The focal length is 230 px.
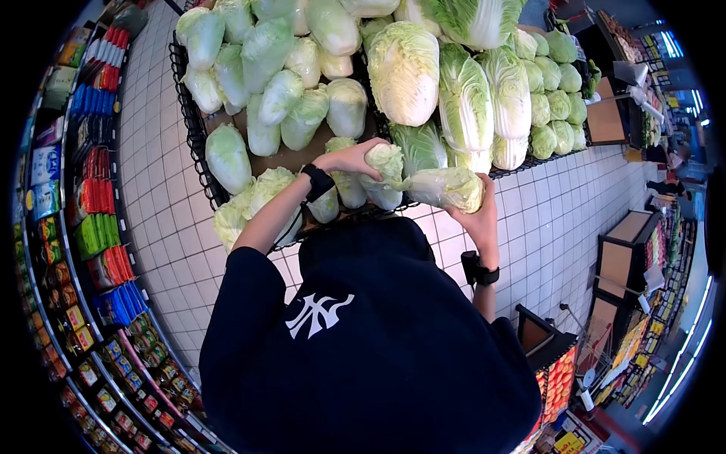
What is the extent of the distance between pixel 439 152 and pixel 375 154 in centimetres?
18.2

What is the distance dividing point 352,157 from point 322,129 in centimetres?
18.9

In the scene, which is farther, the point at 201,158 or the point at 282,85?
the point at 201,158

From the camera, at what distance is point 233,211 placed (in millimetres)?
493

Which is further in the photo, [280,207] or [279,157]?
[279,157]

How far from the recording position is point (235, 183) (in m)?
0.529

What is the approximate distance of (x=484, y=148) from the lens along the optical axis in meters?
0.498

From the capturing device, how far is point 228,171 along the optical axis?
1.676ft

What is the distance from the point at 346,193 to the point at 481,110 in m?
0.407

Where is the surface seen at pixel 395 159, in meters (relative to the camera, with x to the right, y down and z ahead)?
(0.059, -0.140, 0.492)

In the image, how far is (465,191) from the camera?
0.393 m

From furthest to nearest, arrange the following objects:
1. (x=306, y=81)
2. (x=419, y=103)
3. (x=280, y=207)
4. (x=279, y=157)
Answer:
1. (x=279, y=157)
2. (x=306, y=81)
3. (x=419, y=103)
4. (x=280, y=207)

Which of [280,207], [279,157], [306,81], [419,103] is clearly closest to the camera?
[280,207]

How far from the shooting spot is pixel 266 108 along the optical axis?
42.0cm

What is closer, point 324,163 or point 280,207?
point 280,207

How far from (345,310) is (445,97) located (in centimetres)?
46.3

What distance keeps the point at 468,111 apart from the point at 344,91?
0.958 feet

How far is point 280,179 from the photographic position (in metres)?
0.554

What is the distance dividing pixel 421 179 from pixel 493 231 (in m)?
0.178

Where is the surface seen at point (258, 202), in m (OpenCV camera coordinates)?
(-0.254, -0.048, 0.498)

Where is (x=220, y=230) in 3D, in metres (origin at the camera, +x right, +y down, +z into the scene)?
(-0.350, 0.016, 0.473)

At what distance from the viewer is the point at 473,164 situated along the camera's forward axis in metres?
0.603

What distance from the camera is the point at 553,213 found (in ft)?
5.530
